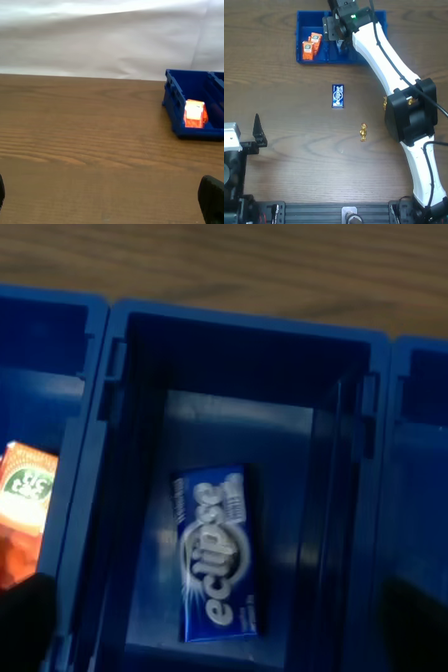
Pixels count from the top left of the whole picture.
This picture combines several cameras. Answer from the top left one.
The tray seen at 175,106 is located 33 centimeters from the end effector's fingertips.
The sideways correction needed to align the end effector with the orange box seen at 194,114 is 16 centimeters right.
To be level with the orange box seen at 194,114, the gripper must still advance 27 centimeters.
